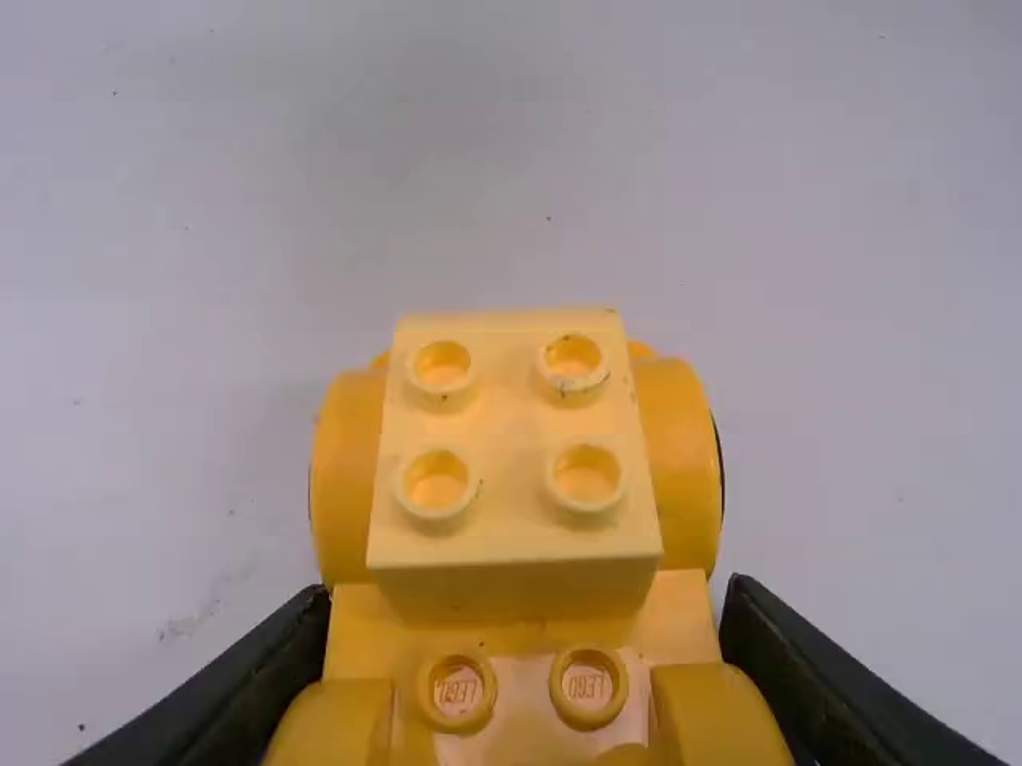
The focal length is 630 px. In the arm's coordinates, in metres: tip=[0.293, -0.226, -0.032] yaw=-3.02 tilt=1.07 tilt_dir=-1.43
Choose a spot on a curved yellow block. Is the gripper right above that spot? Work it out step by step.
Curved yellow block: pixel (714, 718)
Going straight down, the gripper lands at: (527, 615)
Offset right in the picture ≈ 0.021 m
Offset up in the picture ≈ -0.018 m
Picture right, in the arm's axes = (cos(yaw), sin(yaw)) = (cos(-3.02), sin(-3.02)) = (-0.993, -0.121)
Picture up, in the arm's axes = (-sin(yaw), cos(yaw)) = (0.121, -0.993)
Move = offset right × picture right + offset up × picture up = 0.021 × (-0.993, -0.121) + (-0.018) × (0.121, -0.993) = (-0.023, 0.015) m
Target = tip + move = (0.293, -0.226) + (-0.023, 0.015) = (0.270, -0.211) m
Length of the move = √((-0.023)² + 0.015²) = 0.027 m
Lined up (within 0.02 m)? 0.027 ≥ 0.02, so no
